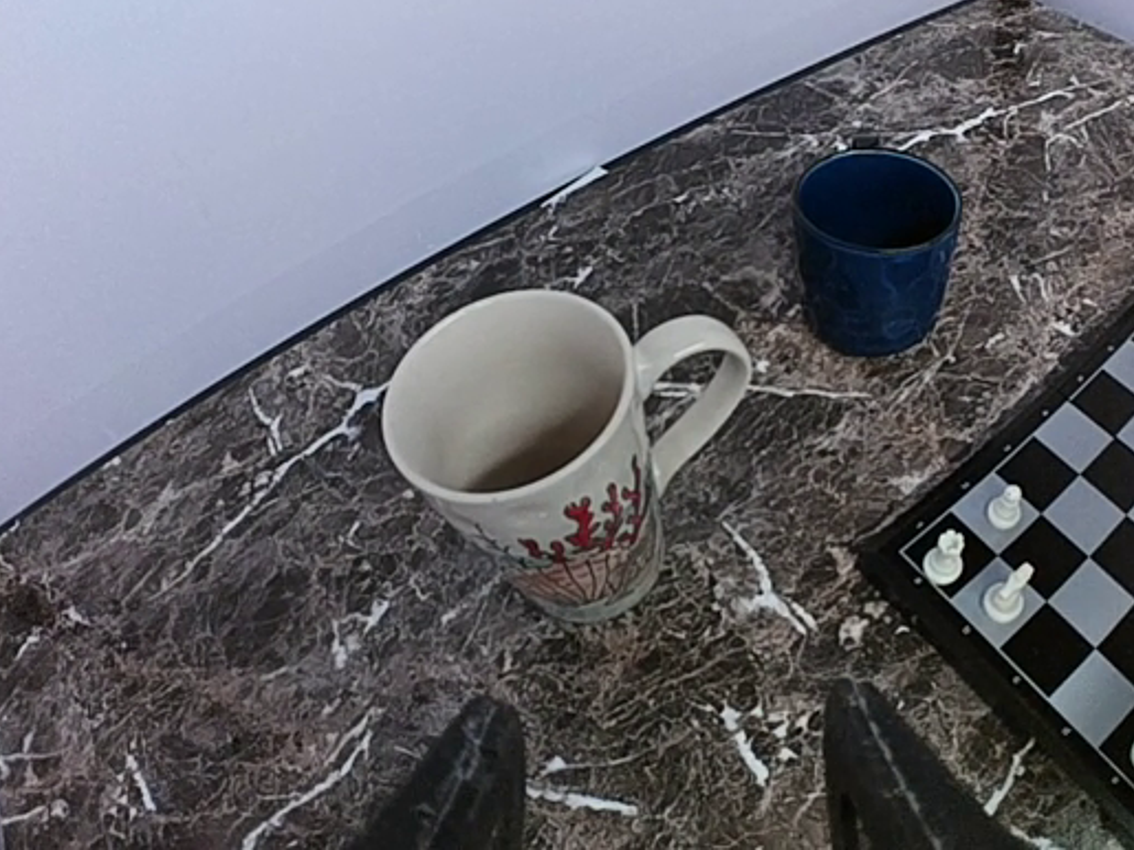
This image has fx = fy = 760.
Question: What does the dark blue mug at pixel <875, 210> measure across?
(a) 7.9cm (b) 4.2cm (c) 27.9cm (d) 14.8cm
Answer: (a) 7.9cm

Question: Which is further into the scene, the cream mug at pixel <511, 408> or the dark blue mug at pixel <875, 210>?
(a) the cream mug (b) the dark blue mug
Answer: (b) the dark blue mug

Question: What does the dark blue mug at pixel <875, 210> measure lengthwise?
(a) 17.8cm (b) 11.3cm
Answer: (b) 11.3cm

